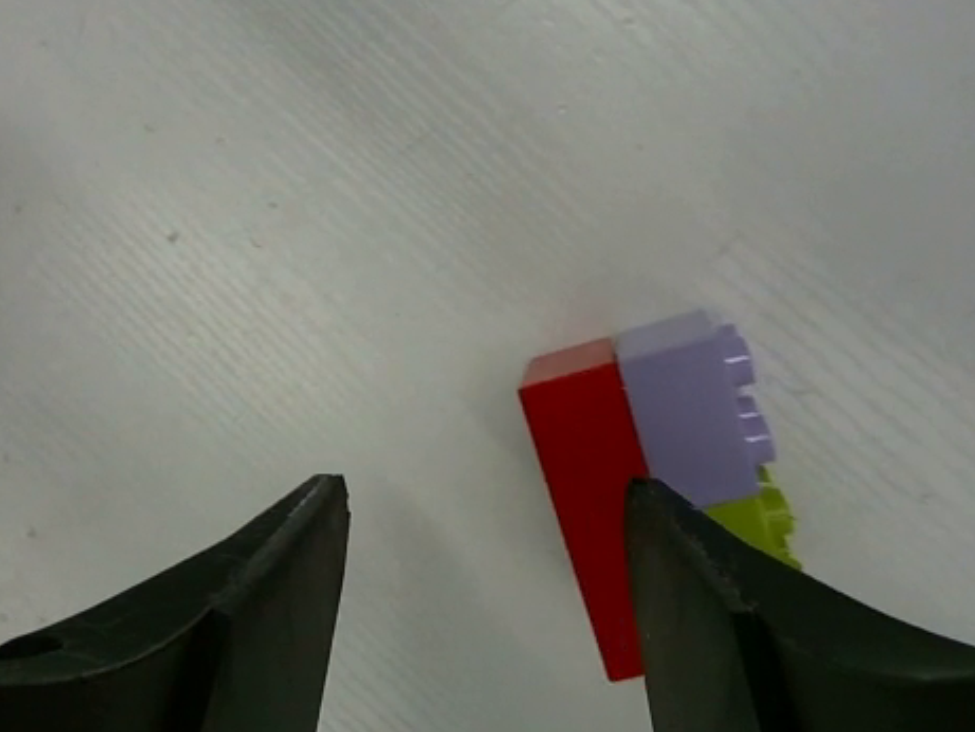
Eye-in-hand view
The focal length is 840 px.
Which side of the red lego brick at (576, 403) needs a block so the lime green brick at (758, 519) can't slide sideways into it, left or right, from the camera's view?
right
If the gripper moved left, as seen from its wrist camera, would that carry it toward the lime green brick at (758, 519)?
no
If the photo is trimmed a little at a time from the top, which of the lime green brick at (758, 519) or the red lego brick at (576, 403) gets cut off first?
the red lego brick
